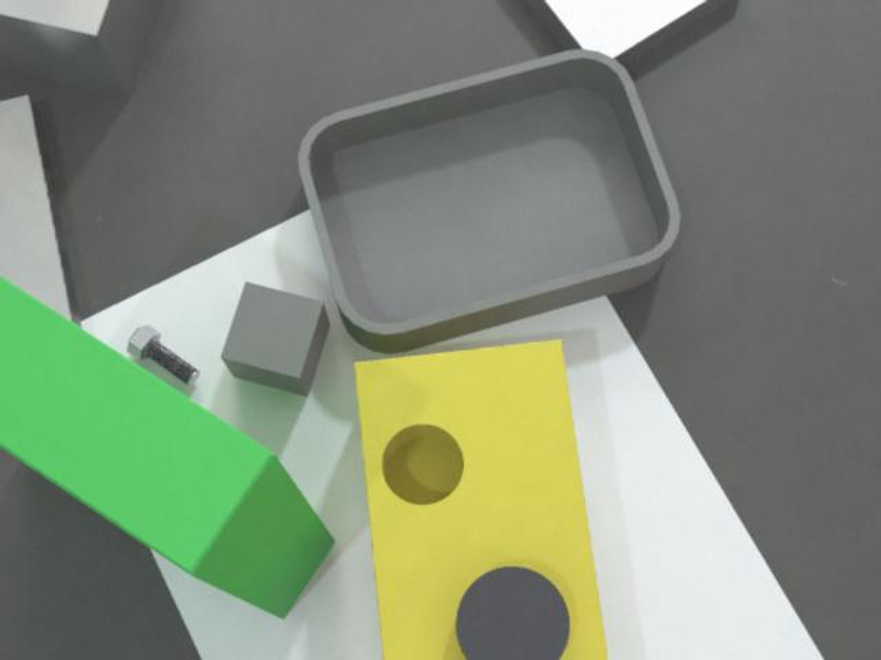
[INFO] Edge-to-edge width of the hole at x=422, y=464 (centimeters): 3
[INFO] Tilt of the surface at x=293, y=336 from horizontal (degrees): 0
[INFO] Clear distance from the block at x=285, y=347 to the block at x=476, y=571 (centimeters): 2
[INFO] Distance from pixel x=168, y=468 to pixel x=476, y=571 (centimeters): 16
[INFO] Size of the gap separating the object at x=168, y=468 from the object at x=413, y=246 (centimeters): 7
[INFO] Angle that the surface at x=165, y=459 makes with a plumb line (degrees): 90
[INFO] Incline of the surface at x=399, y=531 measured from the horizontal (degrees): 0
